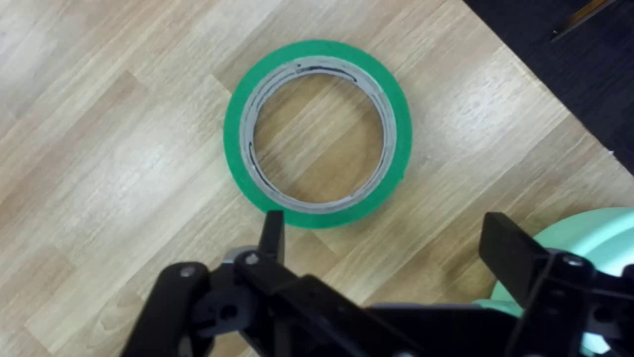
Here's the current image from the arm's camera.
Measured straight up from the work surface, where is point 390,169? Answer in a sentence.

Its height is 2.6 cm.

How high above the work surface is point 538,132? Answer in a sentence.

Its height is 0.0 cm.

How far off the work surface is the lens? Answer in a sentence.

It's 21.8 cm up.

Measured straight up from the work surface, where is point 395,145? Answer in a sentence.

It's 2.6 cm up.

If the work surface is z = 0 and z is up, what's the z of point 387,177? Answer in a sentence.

It's 2.6 cm up.

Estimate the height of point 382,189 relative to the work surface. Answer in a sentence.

It's 2.6 cm up.

